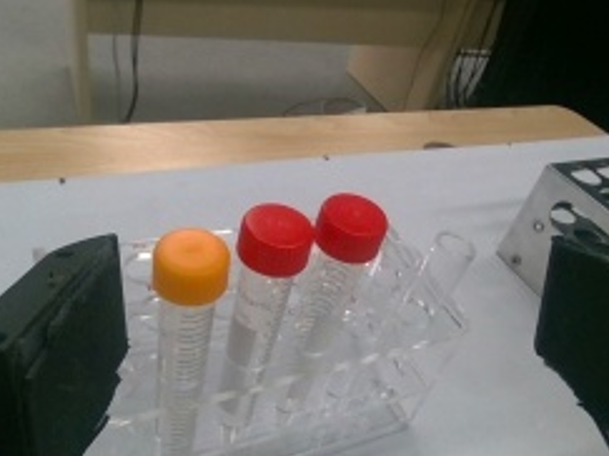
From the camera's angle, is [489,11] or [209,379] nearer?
[209,379]

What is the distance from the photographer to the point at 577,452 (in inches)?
10.59

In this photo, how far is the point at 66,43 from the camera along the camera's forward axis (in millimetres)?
2153

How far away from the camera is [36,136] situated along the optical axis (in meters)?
0.421

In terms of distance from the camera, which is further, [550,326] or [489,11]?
[489,11]

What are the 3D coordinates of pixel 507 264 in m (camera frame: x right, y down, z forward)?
(0.138, 0.025, 0.378)

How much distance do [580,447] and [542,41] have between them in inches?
55.82

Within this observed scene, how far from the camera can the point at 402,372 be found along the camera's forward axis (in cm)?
23.2

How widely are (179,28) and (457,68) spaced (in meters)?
1.018

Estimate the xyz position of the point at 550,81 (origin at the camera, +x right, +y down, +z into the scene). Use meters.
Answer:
(0.631, -0.376, 1.457)

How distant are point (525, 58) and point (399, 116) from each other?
3.542 feet

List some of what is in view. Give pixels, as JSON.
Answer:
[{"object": "clear plastic rack", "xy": [246, 449]}]

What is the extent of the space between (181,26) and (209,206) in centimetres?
126.9

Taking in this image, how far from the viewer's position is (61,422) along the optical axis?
7.1cm

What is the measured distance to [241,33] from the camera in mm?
1577

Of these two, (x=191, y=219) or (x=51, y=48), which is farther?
(x=51, y=48)

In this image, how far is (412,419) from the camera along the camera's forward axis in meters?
0.261

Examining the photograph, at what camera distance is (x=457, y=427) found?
26.6 centimetres
